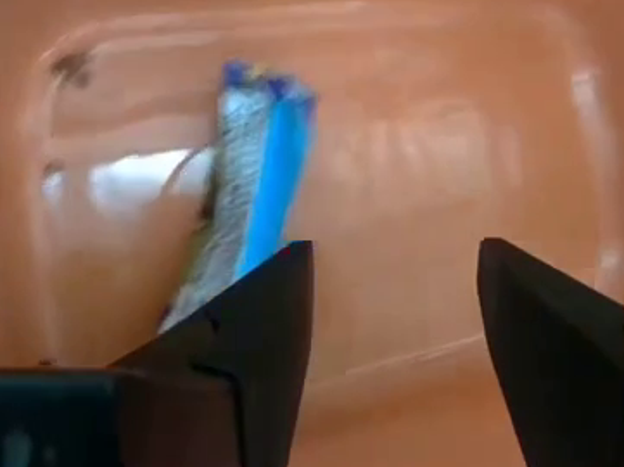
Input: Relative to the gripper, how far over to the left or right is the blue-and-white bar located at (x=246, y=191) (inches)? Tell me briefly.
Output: About 1.8 inches to the left.
